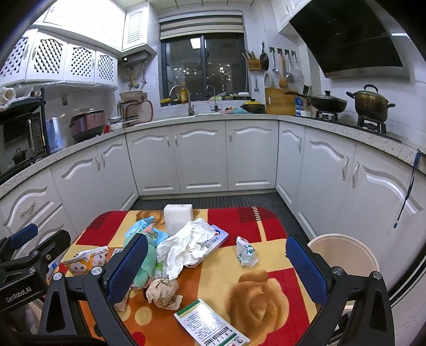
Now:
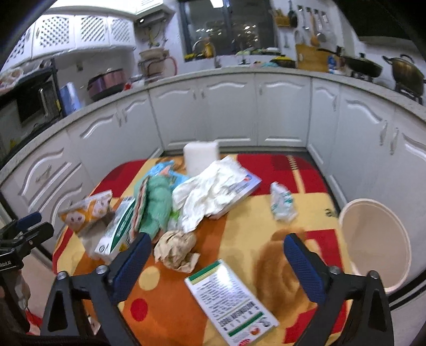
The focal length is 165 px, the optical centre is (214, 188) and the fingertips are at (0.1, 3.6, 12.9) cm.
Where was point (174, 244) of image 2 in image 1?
[162, 289]
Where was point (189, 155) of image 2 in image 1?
[168, 216]
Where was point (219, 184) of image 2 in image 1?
[194, 241]
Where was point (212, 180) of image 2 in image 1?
[188, 238]
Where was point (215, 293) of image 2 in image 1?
[198, 322]
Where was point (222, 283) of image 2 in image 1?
[203, 315]
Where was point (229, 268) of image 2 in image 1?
[207, 305]
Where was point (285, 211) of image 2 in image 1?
[247, 259]
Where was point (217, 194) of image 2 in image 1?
[192, 249]
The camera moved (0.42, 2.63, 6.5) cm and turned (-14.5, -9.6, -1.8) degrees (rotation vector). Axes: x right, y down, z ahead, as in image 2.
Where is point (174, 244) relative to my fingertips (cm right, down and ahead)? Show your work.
Match in image 1: (162, 289)
Lens distortion: too large to triangulate
Estimated depth: about 18.4 cm
Right of the camera: about -4.8 cm
Down from the camera: about 6.6 cm
Offset = (right, down, depth) - fingertips = (-4.8, 6.6, 18.4) - (0.1, 3.6, 12.9) = (-4.9, 3.0, 5.5) cm
Is that point where the fingertips would close? no
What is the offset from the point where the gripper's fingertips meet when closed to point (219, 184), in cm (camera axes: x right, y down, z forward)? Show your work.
Match in image 1: (194, 241)
Lens distortion: too large to triangulate
Estimated depth: about 24.1 cm
Right of the camera = (x - centre x) * depth / focal length = (219 - 214) * 24.1 / 165 = 0.7 cm
Down from the camera = (y - centre y) * depth / focal length = (184 - 188) * 24.1 / 165 = -0.6 cm
Offset = (right, down, depth) - fingertips = (0.7, -0.6, 24.1) - (0.1, 3.6, 12.9) = (0.6, -4.2, 11.2) cm
Is that point where the fingertips would close? no
